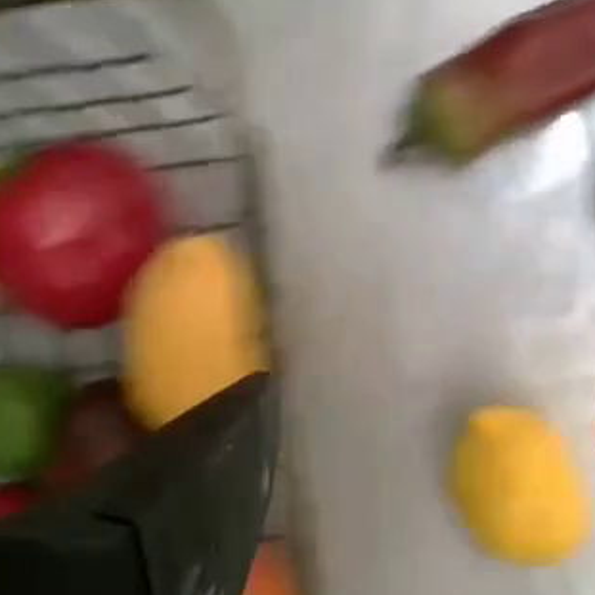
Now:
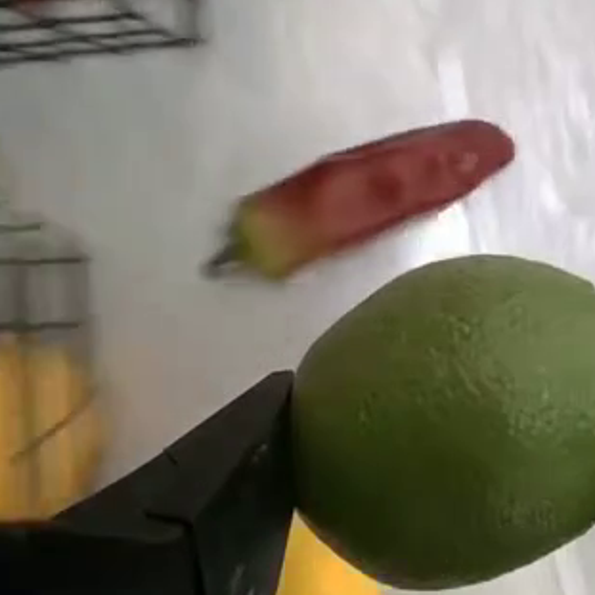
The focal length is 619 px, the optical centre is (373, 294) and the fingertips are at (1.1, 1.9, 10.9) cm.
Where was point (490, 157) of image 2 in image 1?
out of view
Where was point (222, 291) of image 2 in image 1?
[401, 183]
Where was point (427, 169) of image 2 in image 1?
out of view
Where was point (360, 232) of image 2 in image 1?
[557, 99]
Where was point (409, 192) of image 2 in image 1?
out of view
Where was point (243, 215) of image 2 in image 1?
[427, 92]
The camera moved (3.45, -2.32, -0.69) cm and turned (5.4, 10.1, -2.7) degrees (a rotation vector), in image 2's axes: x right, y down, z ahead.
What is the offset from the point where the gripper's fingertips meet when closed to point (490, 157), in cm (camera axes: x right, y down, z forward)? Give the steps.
Match in image 1: out of view, so can't triangulate
Depth by eye ≈ 26.3 cm
Right of the camera = (x - centre x) × depth / focal length = (490 - 373) × 26.3 / 619 = 5.0 cm
Down from the camera = (y - centre y) × depth / focal length = (157 - 294) × 26.3 / 619 = -5.8 cm
From the fingertips = (right, down, depth) - fingertips = (5.0, -5.8, 26.3) - (1.1, 1.9, 10.9) = (3.9, -7.7, 15.4) cm
Would the fingertips close on that exact spot? no
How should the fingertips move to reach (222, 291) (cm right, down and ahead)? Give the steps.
Match in image 1: (401, 183)
Lens distortion: small
Corrected for the turn = (401, 183) rotated by (-5.4, -10.1, 2.7) degrees = (296, 241)
Disparity in x = 296 - 222 = 74 px
Pixels from centre = 296 - 373 = -77 px
Depth = (focal length × move right - pixels from centre × move ahead) / disparity = (619 × 3.45 - (-77) × (-0.69)) / 74 = (2135.55 - 53.13) / 74 = 2082.42 / 74 = 28.1 cm
Right of the camera = (x - centre x) × depth / focal length = (222 - 373) × 28.1 / 619 = -6.9 cm
Down from the camera = (y - centre y) × depth / focal length = (291 - 294) × 28.1 / 619 = -0.1 cm
From the fingertips = (right, down, depth) - fingertips = (-6.9, -0.1, 28.1) - (1.1, 1.9, 10.9) = (-8.0, -2.0, 17.2) cm
Would the fingertips close on that exact spot? no
